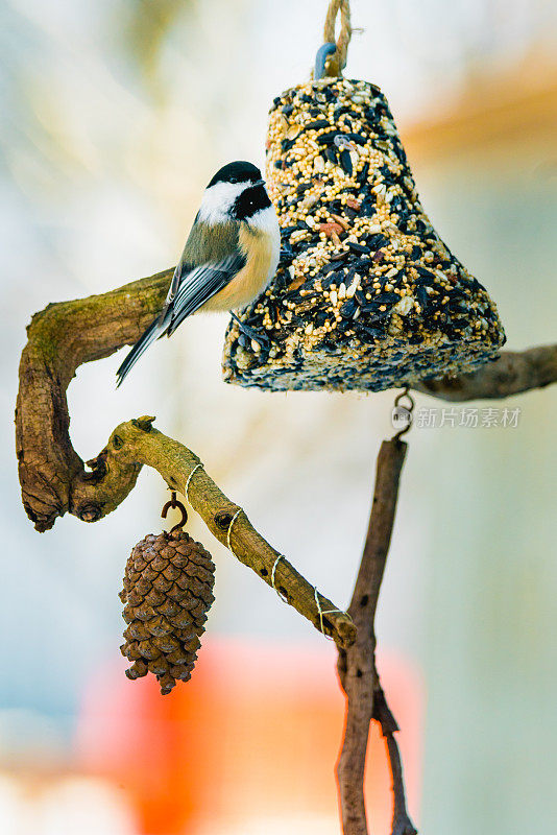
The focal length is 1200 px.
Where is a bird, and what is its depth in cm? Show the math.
Location: (220, 256)
Edge pixels: (118, 385), (264, 181)
Size in pixels = √((264 - 118)² + (385 - 181)²) = 251 px
Real size ≈ 11.1 cm
Distance = focal length · real size / size in pixels = 1200 · 11.1 / 251 = 53.1 cm
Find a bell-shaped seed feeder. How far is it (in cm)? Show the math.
Location: (355, 259)
Edge pixels: (320, 80), (380, 387)
Size in pixels = √((380 - 320)² + (387 - 80)²) = 313 px
Real size ≈ 13.9 cm
Distance = focal length · real size / size in pixels = 1200 · 13.9 / 313 = 53.3 cm
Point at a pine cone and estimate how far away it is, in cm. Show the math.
Location: (166, 605)
Edge pixels: (162, 693), (176, 530)
Size in pixels = √((176 - 162)² + (693 - 530)²) = 164 px
Real size ≈ 7.1 cm
Distance = focal length · real size / size in pixels = 1200 · 7.1 / 164 = 52.0 cm
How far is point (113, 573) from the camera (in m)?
0.79
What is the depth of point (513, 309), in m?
0.78
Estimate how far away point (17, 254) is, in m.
0.77
